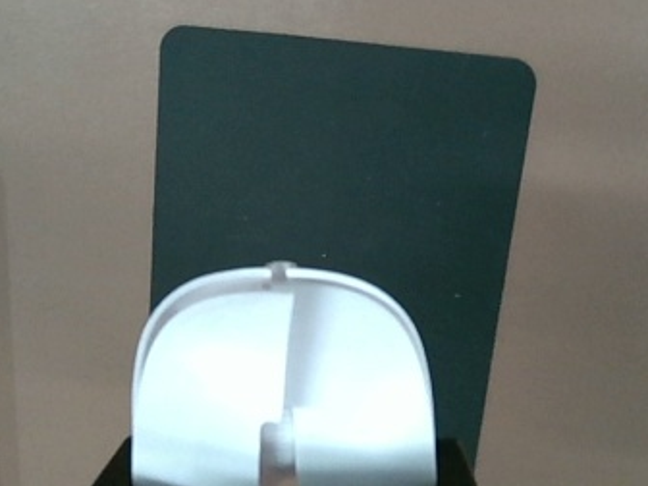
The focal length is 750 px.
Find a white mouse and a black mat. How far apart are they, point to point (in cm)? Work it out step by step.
White mouse: pixel (284, 458), depth ≈ 13.0 cm
Black mat: pixel (342, 189), depth ≈ 33.7 cm
Gap in the image plane ≈ 5.5 cm
Depth gap = 33.7 − 13.0 = 20.7 cm
Straight-line distance = √(gap in the image plane² + depth gap²) = √(5.5² + 20.7²) = 21.4 cm
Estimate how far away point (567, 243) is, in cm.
33.2
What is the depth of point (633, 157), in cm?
32.1
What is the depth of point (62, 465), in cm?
39.0
